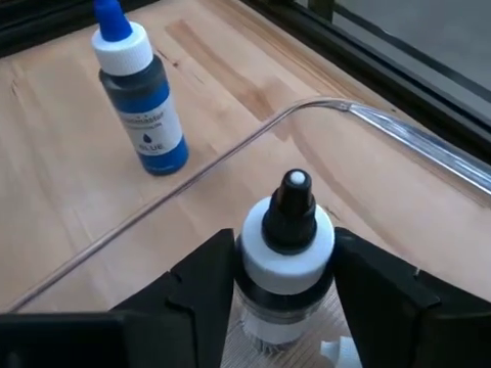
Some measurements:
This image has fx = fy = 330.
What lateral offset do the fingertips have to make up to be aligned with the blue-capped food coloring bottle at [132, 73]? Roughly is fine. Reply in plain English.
For the blue-capped food coloring bottle at [132, 73]: 7 cm left.

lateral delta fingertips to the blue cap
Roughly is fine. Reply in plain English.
I'd say 8 cm left.

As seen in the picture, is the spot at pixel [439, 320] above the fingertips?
No.

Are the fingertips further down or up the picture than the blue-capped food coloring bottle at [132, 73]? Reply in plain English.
The fingertips are further down in the picture.

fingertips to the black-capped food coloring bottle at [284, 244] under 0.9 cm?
No

